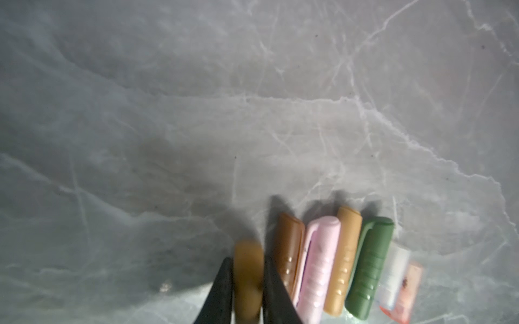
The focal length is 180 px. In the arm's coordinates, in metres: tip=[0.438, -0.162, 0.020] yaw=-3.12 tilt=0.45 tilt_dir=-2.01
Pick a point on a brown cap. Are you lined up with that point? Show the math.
Brown cap: pixel (289, 236)
Spot straight below the gripper: (247, 268)
Error right in the image: about 0.020 m
Error up in the image: about 0.016 m
Image right, in the arm's axes = (cos(yaw), sin(yaw)) = (cos(-3.12), sin(-3.12)) = (-1.000, -0.022)
Image up, in the arm's axes = (-sin(yaw), cos(yaw)) = (0.022, -1.000)
Move = error right * image right + error up * image up = 0.020 * (-1.000, -0.022) + 0.016 * (0.022, -1.000) = (-0.020, -0.016) m
Target = tip + move = (0.438, -0.162) + (-0.020, -0.016) = (0.418, -0.178) m
Length of the move = sqrt((-0.020)^2 + (-0.016)^2) = 0.026 m
Lined up (within 0.02 m)? 0.026 >= 0.02, so no
